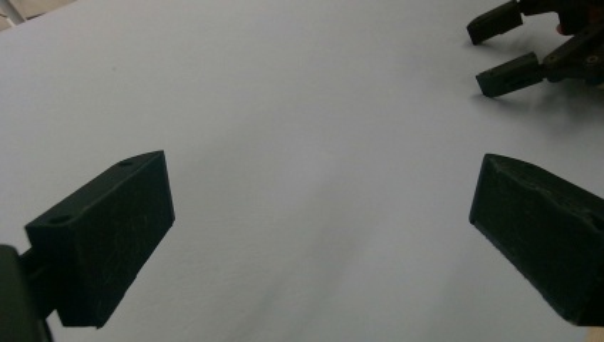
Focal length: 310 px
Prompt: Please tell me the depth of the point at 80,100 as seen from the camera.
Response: 0.251 m

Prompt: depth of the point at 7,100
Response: 0.249 m

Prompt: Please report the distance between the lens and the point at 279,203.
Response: 0.202 m

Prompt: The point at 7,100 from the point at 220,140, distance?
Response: 0.181 m

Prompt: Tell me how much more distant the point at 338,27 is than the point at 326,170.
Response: 0.094 m

